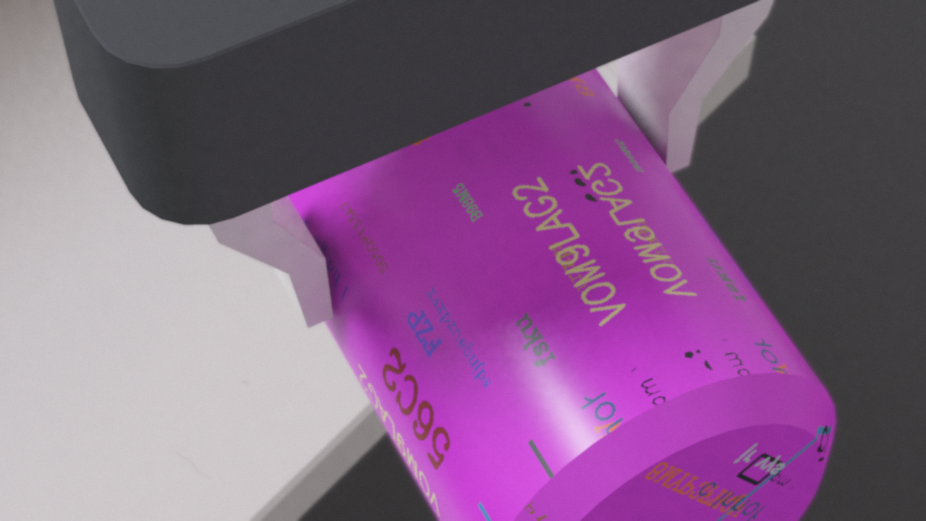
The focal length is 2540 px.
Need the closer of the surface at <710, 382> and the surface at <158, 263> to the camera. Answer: the surface at <710, 382>
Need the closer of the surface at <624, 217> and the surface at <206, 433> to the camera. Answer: the surface at <624, 217>
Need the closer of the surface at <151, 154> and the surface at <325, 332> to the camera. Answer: the surface at <151, 154>
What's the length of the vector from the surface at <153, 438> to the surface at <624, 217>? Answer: 42.9 cm
